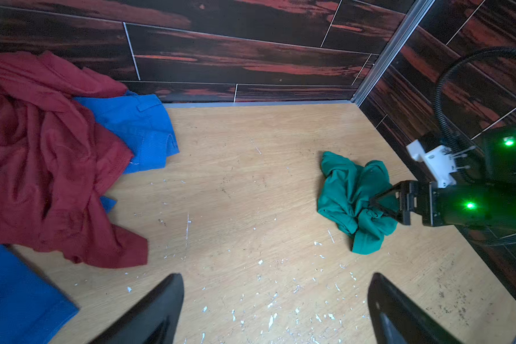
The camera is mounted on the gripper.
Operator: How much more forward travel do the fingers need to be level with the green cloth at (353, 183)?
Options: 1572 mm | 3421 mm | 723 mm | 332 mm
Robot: 332 mm
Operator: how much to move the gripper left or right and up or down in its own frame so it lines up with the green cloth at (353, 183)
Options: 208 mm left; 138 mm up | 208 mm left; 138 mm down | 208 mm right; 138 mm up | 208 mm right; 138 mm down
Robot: 208 mm right; 138 mm down
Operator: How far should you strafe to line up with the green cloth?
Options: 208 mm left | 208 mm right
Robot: 208 mm right
